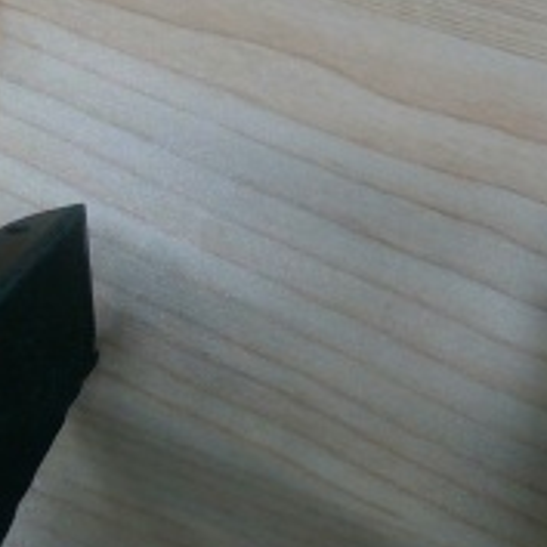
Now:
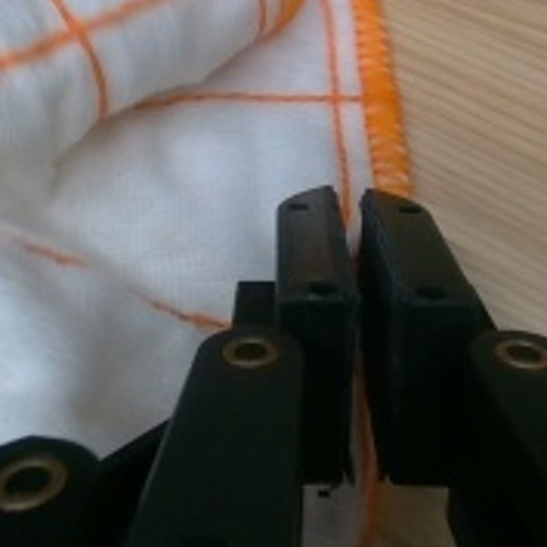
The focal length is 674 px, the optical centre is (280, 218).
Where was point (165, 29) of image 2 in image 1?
out of view
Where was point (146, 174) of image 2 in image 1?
out of view
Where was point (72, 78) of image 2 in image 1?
out of view
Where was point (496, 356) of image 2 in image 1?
on the gripper
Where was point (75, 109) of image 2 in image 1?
out of view
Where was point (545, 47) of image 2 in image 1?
out of view
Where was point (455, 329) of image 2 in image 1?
on the gripper
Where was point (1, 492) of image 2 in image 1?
on the gripper
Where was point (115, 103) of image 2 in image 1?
out of view
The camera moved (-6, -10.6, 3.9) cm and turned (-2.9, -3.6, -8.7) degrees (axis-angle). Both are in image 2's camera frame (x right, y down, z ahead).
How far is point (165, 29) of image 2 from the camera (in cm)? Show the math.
Match in image 1: out of view, so can't triangulate
Depth by eye ~ 10.5 cm
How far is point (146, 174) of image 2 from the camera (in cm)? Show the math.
Match in image 1: out of view, so can't triangulate
Depth by eye ~ 10.4 cm
